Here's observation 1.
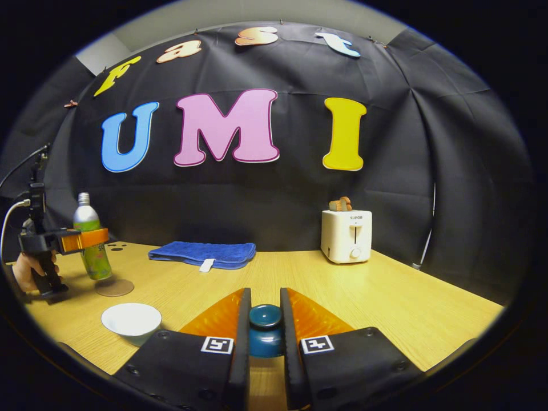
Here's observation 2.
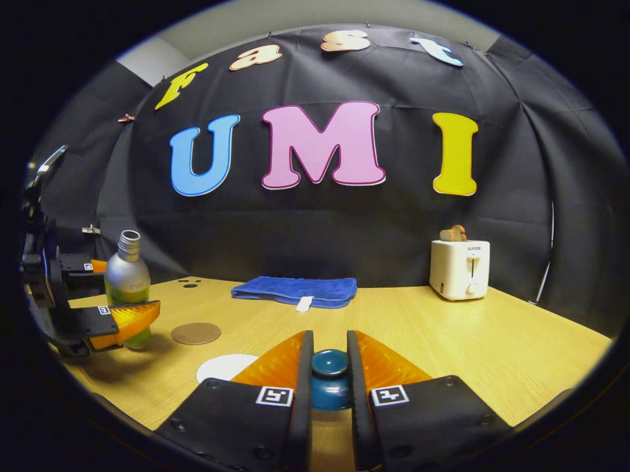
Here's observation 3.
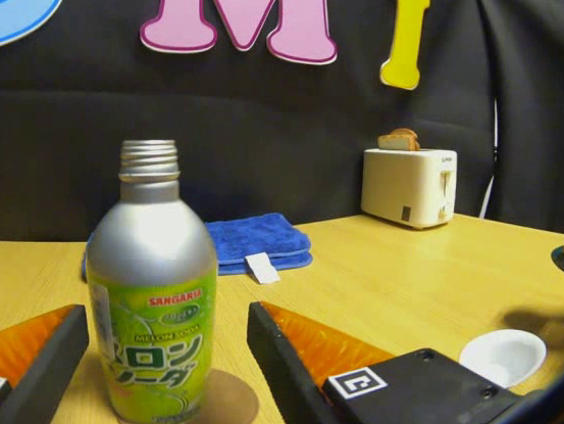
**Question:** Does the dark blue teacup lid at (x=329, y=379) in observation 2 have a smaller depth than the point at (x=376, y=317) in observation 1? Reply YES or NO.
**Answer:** YES

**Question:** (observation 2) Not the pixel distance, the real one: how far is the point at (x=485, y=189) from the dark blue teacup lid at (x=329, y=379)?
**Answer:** Roughly 74 centimeters

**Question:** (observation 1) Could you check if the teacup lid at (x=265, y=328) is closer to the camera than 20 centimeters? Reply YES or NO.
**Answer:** YES

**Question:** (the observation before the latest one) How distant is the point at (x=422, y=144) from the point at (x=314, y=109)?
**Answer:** Roughly 36 centimeters

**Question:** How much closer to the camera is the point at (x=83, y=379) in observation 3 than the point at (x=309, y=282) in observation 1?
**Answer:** 19 centimeters

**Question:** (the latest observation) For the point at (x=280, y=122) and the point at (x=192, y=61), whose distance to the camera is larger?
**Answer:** The point at (x=280, y=122)

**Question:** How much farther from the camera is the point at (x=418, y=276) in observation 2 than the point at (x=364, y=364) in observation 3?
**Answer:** 54 centimeters

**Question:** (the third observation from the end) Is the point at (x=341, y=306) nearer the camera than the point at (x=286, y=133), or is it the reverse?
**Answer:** The point at (x=341, y=306)

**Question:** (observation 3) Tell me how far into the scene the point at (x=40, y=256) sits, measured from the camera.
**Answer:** Roughly 39 centimeters

